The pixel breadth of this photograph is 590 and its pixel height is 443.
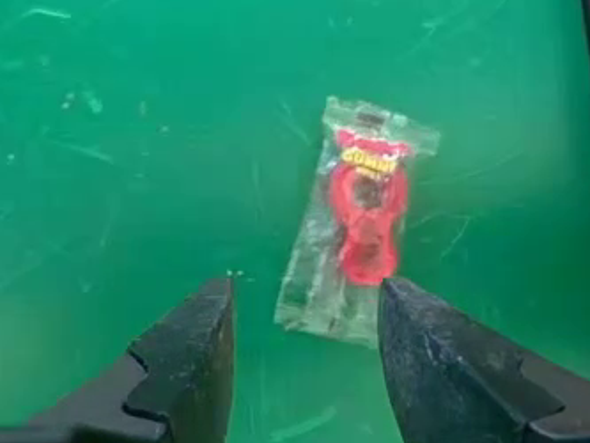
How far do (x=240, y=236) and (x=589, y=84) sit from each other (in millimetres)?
138

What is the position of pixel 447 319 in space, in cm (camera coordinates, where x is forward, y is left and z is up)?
(8.7, -2.3, -1.5)

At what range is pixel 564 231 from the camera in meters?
0.213

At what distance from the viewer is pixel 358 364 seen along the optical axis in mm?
204

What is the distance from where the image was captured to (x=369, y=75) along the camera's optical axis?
0.206m

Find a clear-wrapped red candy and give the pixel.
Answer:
(357,211)

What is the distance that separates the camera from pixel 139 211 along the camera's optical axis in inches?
7.75

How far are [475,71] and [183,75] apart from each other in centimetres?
10.4

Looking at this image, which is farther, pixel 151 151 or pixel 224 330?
pixel 151 151

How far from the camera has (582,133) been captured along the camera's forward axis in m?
0.213

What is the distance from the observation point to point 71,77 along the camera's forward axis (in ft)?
0.637

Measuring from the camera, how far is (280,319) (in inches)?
7.91

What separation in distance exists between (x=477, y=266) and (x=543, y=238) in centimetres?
2.6

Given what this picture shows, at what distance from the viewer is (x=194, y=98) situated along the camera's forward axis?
7.84 inches

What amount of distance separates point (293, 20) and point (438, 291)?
0.357ft

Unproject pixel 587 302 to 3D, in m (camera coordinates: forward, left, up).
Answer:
(0.213, -0.105, -0.029)

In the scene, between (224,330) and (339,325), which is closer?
(224,330)
